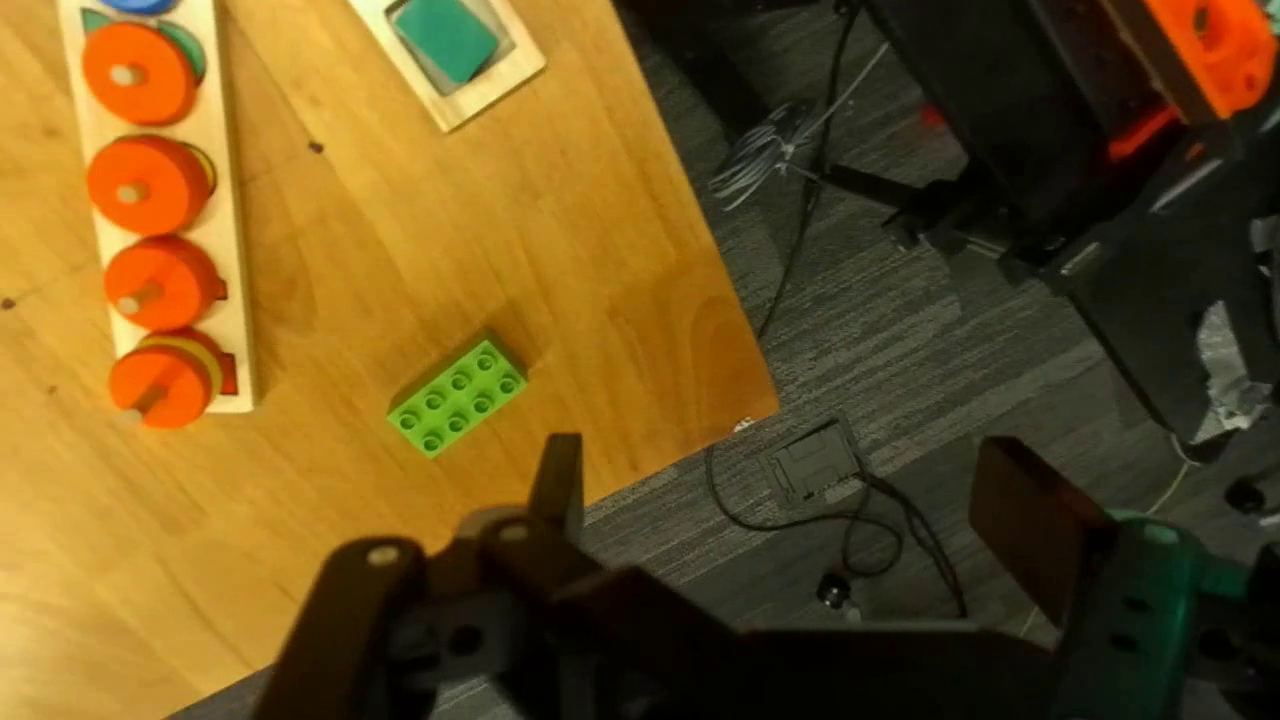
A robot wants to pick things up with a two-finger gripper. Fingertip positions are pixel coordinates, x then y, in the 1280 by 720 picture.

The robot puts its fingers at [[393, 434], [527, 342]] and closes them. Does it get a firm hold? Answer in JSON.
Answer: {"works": true}

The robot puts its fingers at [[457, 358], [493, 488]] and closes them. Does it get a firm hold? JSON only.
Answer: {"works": false, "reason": "finger_hits_object"}

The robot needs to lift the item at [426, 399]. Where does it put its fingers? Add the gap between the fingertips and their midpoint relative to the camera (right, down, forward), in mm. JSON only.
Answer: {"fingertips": [[421, 349], [494, 424]], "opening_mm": 54, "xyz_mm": [-92, 12, 368]}

